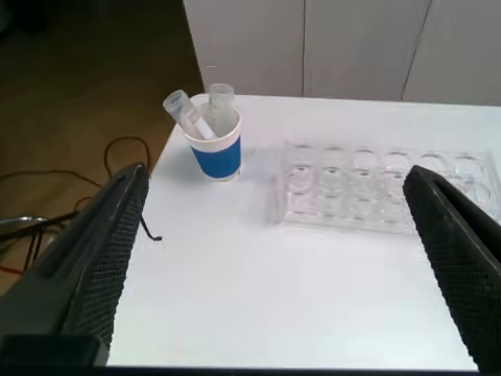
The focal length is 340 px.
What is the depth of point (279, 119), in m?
0.552
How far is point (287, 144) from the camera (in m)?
0.516
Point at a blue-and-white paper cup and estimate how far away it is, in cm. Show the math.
Location: (216, 151)
Endpoints: (197, 160), (240, 142)
Apparent size = √((240 − 197)² + (160 − 142)²) = 47 px
True size ≈ 6.3 cm
Distance = focal length × true size / apparent size = 340 × 6.3 / 47 = 45.6 cm
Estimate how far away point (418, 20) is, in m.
1.117
